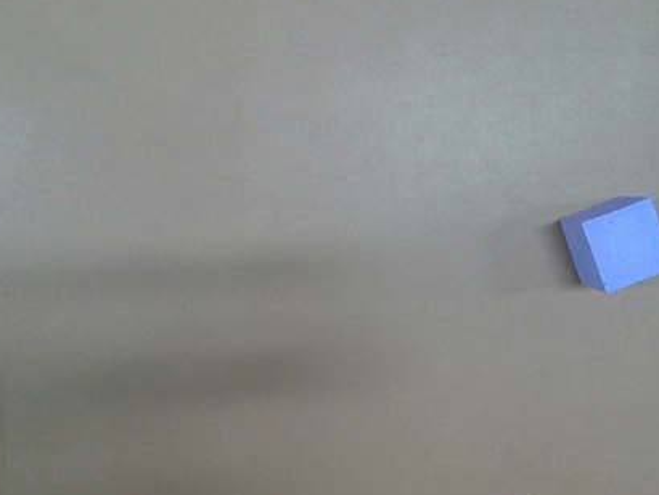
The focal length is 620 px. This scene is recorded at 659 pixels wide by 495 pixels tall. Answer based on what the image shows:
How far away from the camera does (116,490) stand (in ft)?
1.941

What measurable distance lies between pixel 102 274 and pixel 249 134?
0.183 meters

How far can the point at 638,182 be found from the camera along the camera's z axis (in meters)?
0.531

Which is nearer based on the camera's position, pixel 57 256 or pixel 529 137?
pixel 529 137

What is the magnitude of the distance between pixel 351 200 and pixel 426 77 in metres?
0.122

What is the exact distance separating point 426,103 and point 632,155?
18.4 centimetres

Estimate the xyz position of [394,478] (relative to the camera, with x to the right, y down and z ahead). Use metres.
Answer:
(0.062, 0.219, 0.574)

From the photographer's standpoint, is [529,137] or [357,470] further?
[357,470]

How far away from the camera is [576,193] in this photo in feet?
1.759

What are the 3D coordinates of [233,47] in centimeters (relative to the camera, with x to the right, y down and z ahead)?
(-8.0, -16.8, 54.2)

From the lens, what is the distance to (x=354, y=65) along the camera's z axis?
53.8 centimetres

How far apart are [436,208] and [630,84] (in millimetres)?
194

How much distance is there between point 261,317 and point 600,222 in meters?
0.300

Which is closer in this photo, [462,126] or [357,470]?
[462,126]

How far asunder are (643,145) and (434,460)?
0.339 m

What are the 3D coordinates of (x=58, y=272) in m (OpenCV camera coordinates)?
(-0.243, 0.023, 0.571)

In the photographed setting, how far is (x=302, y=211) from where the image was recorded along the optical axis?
0.553 metres

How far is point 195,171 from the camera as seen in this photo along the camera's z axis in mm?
555

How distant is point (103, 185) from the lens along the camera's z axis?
56.0 centimetres

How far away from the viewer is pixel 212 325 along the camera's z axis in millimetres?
568

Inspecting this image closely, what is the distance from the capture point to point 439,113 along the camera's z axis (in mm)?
537
